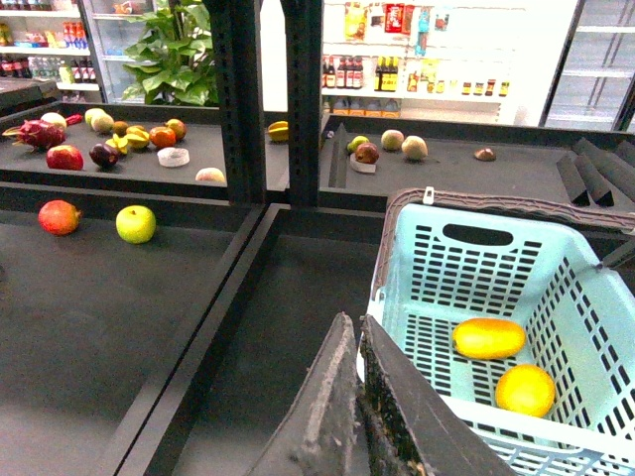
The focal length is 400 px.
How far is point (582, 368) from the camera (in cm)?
47.9
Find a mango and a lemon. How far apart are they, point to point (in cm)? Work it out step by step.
Mango: at (481, 337), depth: about 58.9 cm
Lemon: at (526, 389), depth: about 50.1 cm
Offset in the image plane: about 5.0 cm
Depth offset = 58.9 - 50.1 = 8.8 cm
Total distance = sqrt(offset in the image plane^2 + depth offset^2) = sqrt(5.0^2 + 8.8^2) = 10.1 cm
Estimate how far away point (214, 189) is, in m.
0.991
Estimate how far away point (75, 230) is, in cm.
93.7
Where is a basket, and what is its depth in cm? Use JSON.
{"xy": [452, 267], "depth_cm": 66.0}
